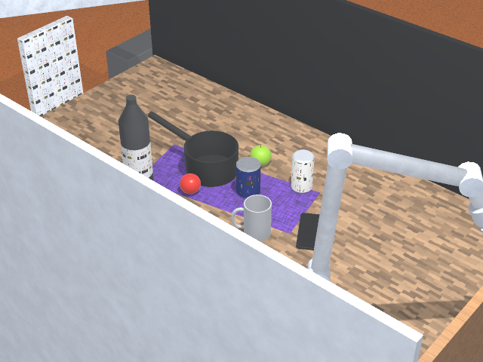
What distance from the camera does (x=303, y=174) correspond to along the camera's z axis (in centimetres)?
246.7

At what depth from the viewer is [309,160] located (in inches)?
96.28

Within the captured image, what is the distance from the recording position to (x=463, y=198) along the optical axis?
249.6 cm

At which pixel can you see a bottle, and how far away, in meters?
[135,138], 2.404 meters

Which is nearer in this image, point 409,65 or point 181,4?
point 409,65

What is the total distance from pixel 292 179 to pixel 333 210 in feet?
1.96

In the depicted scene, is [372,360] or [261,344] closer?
[372,360]

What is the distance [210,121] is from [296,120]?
0.960 ft

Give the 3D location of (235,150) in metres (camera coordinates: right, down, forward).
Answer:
(-0.018, -0.096, 2.591)

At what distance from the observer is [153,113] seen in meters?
2.64

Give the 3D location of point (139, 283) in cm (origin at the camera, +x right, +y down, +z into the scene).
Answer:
(-22.7, 23.0, 183.8)

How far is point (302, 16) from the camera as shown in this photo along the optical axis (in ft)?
8.48

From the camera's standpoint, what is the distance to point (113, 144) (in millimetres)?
2718

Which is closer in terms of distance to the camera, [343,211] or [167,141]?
[343,211]

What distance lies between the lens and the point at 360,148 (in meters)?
1.82

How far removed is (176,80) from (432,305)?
1343mm

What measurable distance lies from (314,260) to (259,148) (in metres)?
0.65

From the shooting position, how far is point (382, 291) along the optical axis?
2193mm
